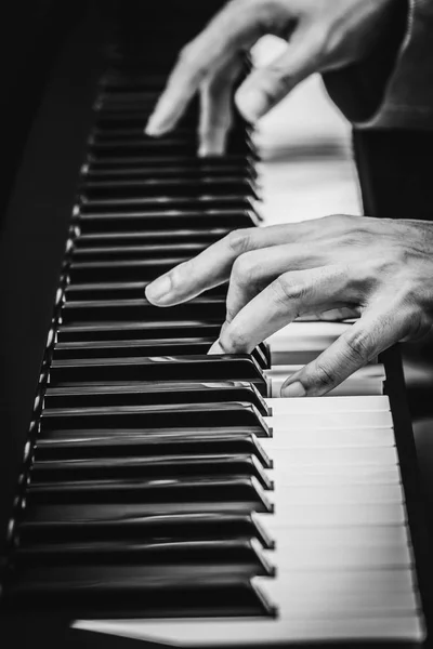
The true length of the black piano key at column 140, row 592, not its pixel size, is 0.09m.
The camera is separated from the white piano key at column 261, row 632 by 0.39m.
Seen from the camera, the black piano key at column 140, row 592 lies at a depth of 0.40m.
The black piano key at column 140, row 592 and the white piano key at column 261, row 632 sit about 0.05m from each other.
